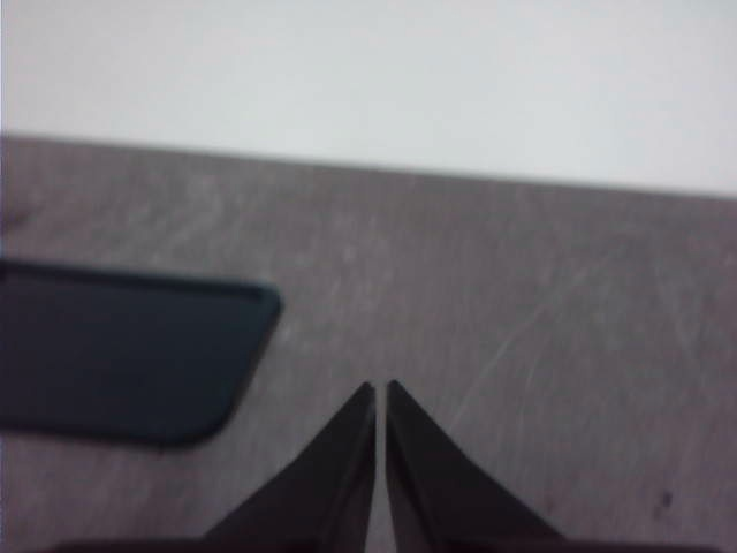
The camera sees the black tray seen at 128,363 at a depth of 32.1 cm.
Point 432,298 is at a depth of 41.9 cm.
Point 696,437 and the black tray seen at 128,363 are 34.0 cm apart.
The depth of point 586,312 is 41.4 cm.
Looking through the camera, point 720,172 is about 68.9 cm away.
